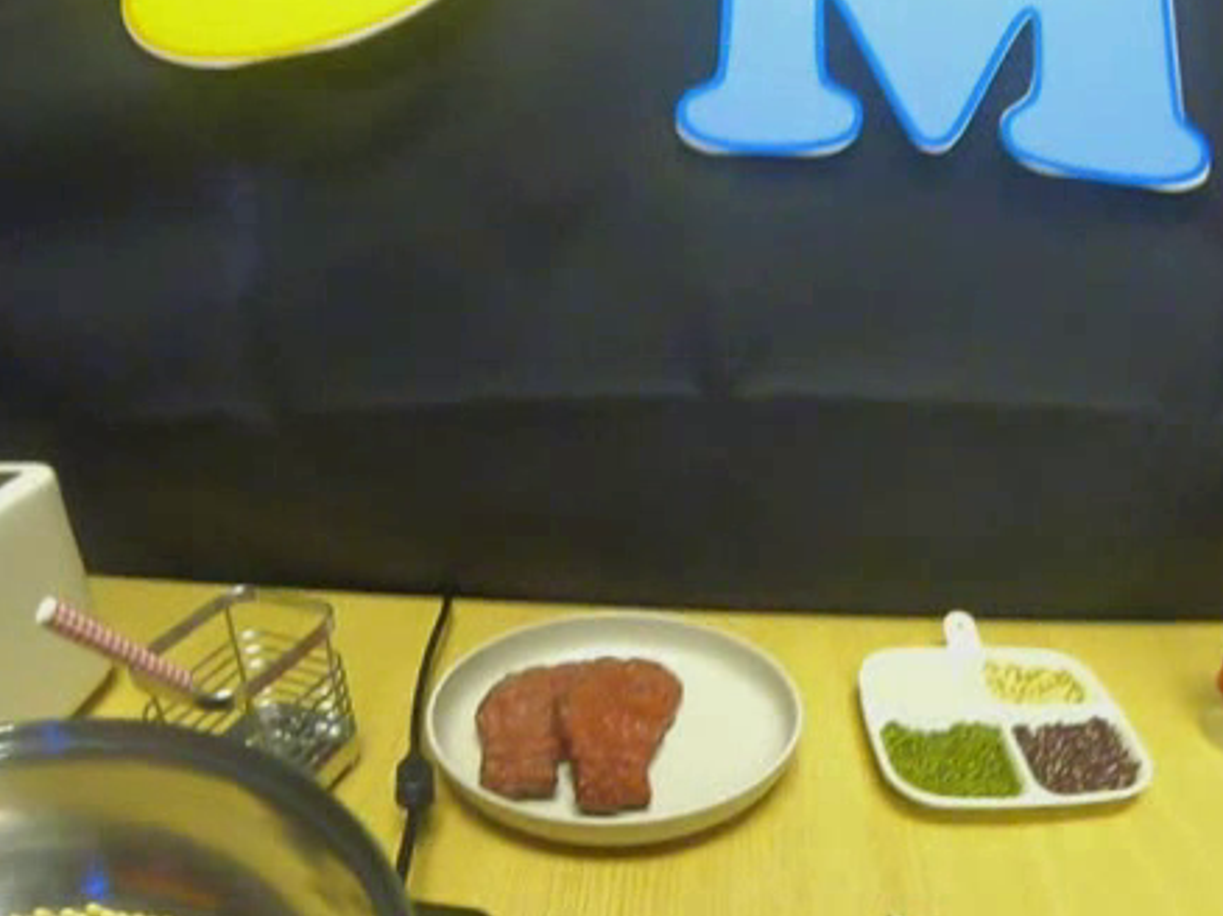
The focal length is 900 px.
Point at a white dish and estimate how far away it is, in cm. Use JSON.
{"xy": [732, 735], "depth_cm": 47.9}
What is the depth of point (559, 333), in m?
0.549
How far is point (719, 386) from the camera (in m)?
0.557
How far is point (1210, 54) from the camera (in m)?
0.411
